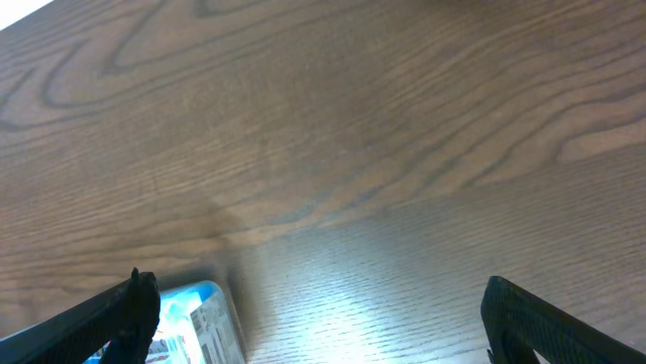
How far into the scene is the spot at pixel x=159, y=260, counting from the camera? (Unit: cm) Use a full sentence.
Relative to the camera, the spot at pixel x=159, y=260 sits at a depth of 38.0 cm.

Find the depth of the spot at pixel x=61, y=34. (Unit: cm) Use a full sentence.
Along the camera's viewing axis, the spot at pixel x=61, y=34 is 39.5 cm out.

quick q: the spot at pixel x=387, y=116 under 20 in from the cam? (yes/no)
yes

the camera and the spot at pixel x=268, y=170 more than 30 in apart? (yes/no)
no

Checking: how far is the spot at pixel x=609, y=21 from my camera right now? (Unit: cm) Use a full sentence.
The camera is separated from the spot at pixel x=609, y=21 by 26.2 cm.

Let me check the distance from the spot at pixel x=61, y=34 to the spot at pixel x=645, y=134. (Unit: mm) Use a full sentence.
The distance separating the spot at pixel x=61, y=34 and the spot at pixel x=645, y=134 is roughly 608 mm.

